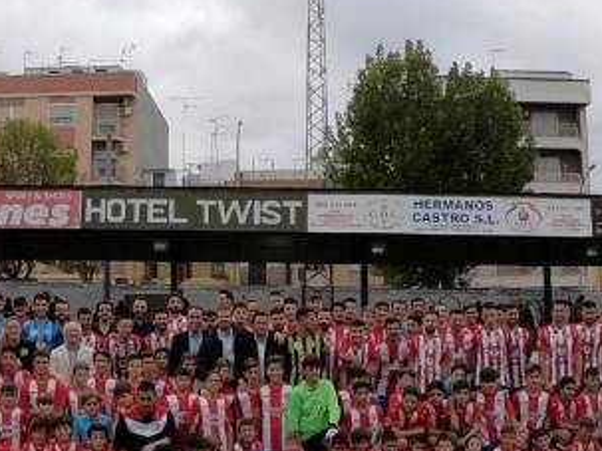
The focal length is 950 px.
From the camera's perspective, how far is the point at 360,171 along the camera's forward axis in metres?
34.7

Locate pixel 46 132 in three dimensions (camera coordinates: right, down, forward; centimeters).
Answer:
(-1041, -381, 4073)

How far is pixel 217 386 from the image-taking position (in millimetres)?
9676

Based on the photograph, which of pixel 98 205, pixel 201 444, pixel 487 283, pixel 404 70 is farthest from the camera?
pixel 487 283

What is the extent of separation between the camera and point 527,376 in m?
10.6

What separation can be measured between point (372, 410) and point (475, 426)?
115 centimetres

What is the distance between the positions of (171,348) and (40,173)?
2963 centimetres

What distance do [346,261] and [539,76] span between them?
3011cm

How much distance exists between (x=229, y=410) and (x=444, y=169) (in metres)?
25.4

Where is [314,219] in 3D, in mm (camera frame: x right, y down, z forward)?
(323, -121, 20734)

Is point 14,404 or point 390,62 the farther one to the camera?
point 390,62

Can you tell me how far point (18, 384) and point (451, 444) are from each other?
14.7 feet

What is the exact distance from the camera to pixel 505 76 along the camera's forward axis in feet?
169

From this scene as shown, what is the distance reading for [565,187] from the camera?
50280 millimetres

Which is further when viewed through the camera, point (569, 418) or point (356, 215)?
point (356, 215)

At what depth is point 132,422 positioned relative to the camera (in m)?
9.41

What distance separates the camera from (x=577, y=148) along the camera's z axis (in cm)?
5073

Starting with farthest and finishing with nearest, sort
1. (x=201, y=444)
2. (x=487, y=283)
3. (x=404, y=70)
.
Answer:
(x=487, y=283) → (x=404, y=70) → (x=201, y=444)

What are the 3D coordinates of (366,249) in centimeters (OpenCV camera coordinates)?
(161, 58, 2311)

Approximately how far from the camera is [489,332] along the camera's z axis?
12306 mm

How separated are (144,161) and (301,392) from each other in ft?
163

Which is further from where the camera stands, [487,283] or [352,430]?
[487,283]

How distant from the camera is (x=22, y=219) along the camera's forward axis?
20.7 m
